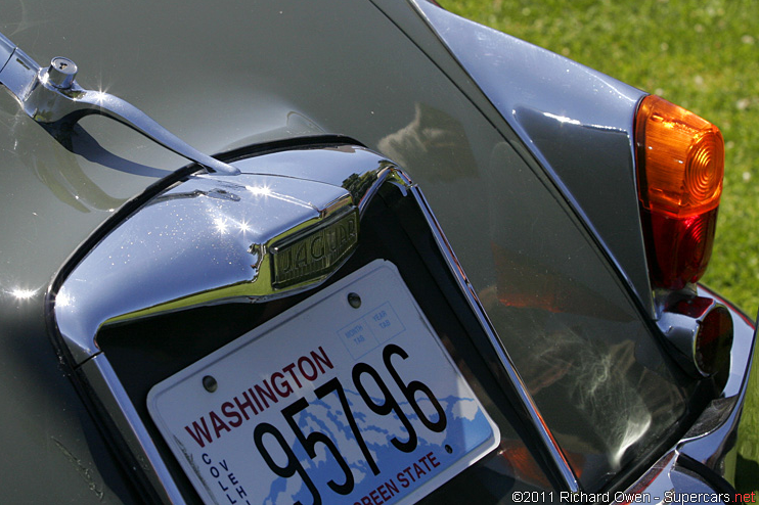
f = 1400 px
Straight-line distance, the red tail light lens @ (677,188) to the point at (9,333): 53 centimetres.
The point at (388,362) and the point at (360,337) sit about 3 centimetres from each other.
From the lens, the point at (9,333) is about 87 centimetres away.
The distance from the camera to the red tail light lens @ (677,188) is 107 centimetres.
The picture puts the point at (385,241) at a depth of 99 centimetres.
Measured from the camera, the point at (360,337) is 96 centimetres away.
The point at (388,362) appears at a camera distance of 96 centimetres.
